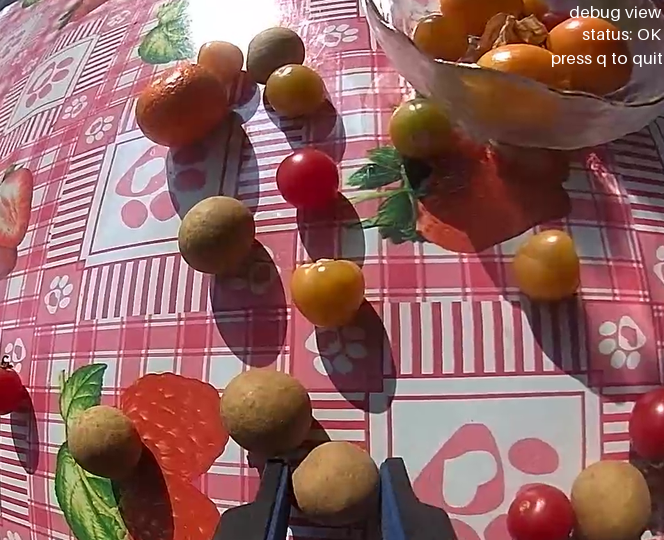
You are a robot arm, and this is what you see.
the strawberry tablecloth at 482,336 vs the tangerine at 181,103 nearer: The strawberry tablecloth.
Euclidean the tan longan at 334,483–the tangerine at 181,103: 0.145 metres.
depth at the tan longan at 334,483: 0.100 metres.
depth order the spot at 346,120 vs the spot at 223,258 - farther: The spot at 346,120.
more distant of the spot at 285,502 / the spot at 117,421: The spot at 117,421.
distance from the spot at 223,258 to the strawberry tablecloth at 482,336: 0.086 metres.
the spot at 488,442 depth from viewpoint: 0.116 metres.
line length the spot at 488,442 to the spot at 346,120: 0.130 metres.
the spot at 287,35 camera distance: 0.164 metres.
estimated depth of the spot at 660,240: 0.129 metres.
